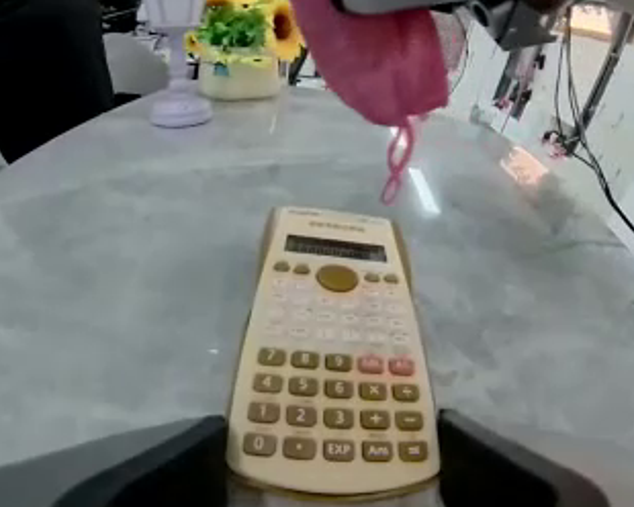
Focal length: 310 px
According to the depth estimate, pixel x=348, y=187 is 10 in from the camera.
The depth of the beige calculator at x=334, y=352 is 4 in.
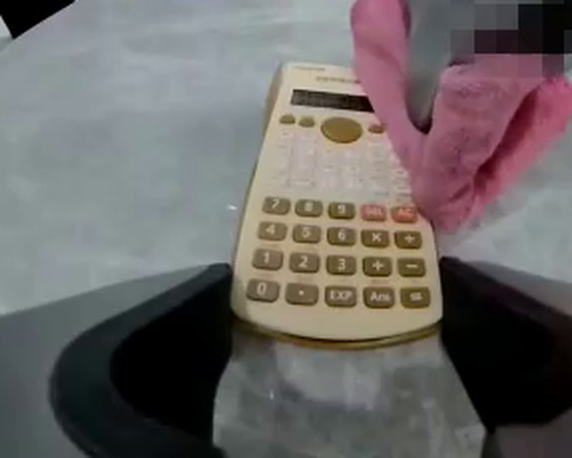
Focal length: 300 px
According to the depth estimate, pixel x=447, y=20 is 3 in from the camera.
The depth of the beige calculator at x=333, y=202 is 5 in.
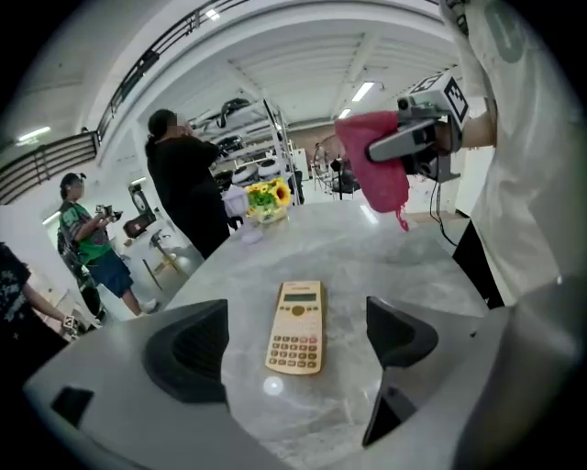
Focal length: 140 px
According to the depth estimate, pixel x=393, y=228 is 14 in from the camera.
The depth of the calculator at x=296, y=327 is 7 in.
